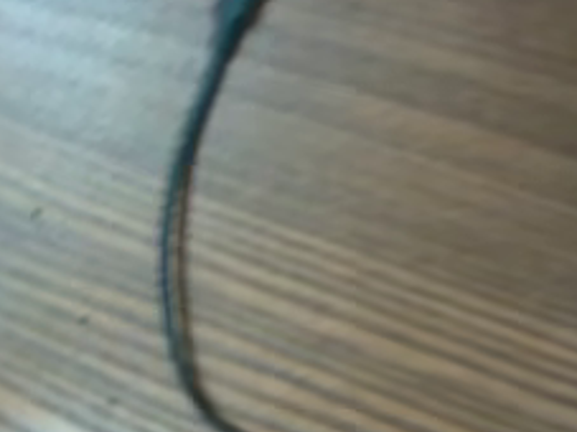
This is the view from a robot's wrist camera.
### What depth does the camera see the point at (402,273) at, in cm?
Approximately 26.8 centimeters

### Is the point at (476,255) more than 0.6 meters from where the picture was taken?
No

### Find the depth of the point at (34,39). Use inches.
Approximately 11.6 inches

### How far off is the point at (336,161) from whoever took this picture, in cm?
Approximately 27.3 centimeters

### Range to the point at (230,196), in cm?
Approximately 28.0 centimeters

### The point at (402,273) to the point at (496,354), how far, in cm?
Approximately 3.8 centimeters

